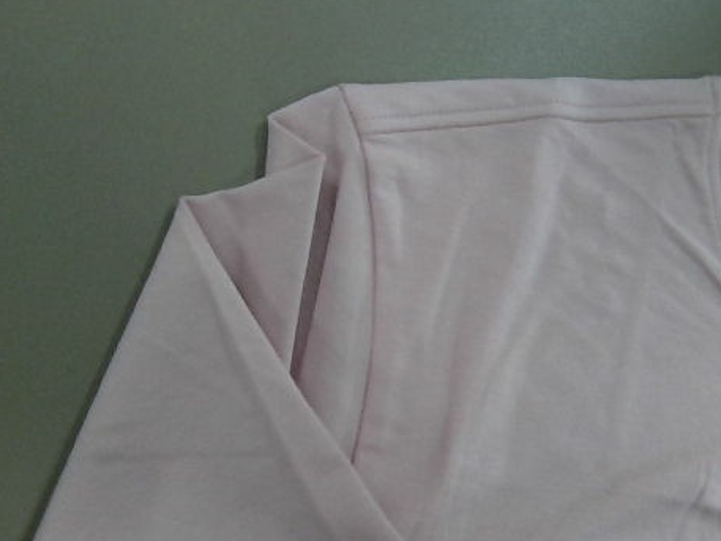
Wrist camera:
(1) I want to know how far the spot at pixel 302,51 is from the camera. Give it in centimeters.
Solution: Around 21.7 cm
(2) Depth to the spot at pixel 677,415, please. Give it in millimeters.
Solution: Around 226 mm
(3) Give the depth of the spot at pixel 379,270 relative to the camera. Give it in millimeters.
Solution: Around 211 mm
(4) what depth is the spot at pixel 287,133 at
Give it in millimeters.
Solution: Around 212 mm
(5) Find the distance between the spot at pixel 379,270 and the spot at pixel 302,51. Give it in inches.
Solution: Around 2.7 in
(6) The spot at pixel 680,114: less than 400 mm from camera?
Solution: Yes
